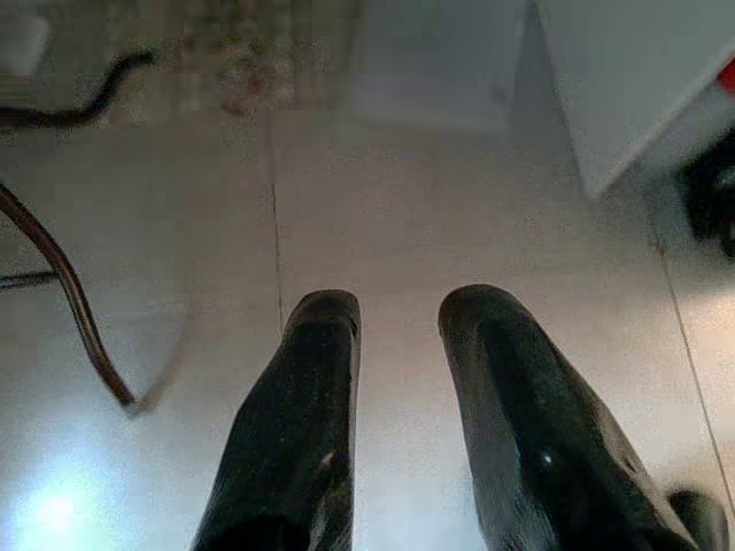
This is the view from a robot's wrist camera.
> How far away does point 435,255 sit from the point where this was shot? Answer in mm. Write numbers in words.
Seven hundred nineteen millimetres
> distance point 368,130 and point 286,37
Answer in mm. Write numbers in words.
Two hundred forty-five millimetres
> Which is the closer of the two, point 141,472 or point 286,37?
Point 141,472
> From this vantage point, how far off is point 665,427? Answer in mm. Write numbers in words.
Six hundred twenty millimetres
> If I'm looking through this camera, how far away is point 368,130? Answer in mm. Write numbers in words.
Seven hundred ninety-seven millimetres
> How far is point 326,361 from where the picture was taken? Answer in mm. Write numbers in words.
Sixty-eight millimetres
